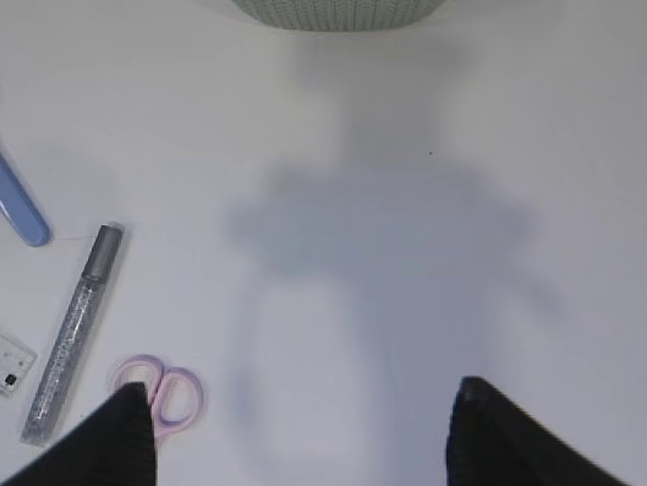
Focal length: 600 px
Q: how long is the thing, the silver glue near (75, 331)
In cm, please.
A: Around 13.2 cm.
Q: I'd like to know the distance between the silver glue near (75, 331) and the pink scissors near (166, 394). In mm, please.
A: Around 63 mm.
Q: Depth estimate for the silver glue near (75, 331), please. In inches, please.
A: Around 13.5 in.
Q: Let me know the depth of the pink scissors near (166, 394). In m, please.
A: Around 0.345 m.
